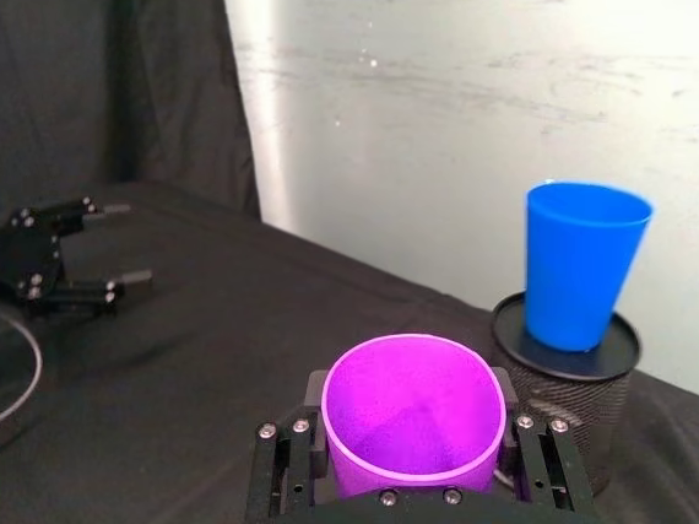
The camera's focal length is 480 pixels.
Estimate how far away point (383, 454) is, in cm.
16.6
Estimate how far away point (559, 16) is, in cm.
60.0
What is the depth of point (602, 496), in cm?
29.2
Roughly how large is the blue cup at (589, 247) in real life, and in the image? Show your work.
Real span ≈ 9.3 cm
Edges: (589, 184), (589, 349)
Apparent span = 349 - 184 = 165 px
